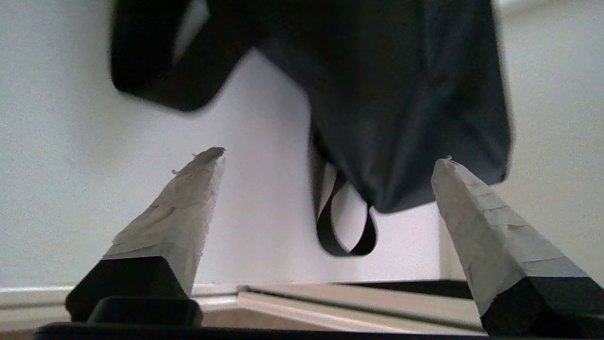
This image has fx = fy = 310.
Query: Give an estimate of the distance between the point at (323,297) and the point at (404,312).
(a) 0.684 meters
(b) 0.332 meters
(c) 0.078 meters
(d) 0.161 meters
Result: (d) 0.161 meters
